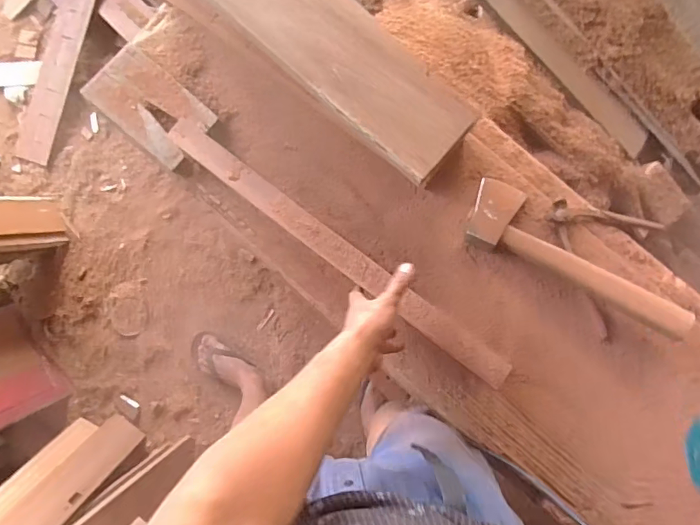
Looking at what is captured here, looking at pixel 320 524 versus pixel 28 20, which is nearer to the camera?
pixel 320 524

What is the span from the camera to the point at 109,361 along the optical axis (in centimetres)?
138.7

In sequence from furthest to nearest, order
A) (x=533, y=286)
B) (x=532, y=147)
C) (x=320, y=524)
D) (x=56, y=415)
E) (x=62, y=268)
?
1. (x=56, y=415)
2. (x=62, y=268)
3. (x=532, y=147)
4. (x=533, y=286)
5. (x=320, y=524)

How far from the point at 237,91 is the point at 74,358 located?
101.6 cm

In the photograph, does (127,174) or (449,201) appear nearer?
(449,201)

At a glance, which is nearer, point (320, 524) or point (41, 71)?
point (320, 524)

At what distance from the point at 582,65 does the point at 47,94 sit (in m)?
1.412

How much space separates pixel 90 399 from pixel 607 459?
52.24 inches

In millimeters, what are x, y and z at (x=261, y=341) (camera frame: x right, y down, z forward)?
(-260, 233, 1382)

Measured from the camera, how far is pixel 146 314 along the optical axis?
1387 millimetres

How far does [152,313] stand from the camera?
1.390 m

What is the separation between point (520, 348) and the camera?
2.411ft

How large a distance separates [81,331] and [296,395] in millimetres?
1193

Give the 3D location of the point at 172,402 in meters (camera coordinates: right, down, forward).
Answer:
(-0.522, 0.410, 1.381)

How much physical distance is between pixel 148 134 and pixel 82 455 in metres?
0.968

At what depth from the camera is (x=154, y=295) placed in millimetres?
1388

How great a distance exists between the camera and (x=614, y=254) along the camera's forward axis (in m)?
0.752

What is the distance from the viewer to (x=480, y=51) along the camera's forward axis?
0.835m

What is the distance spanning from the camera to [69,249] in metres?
1.374

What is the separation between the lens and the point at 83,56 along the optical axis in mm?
1361

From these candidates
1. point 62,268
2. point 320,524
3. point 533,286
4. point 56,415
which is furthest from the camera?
point 56,415

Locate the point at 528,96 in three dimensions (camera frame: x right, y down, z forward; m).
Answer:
(0.310, -0.287, 0.817)

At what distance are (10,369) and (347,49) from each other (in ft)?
4.012
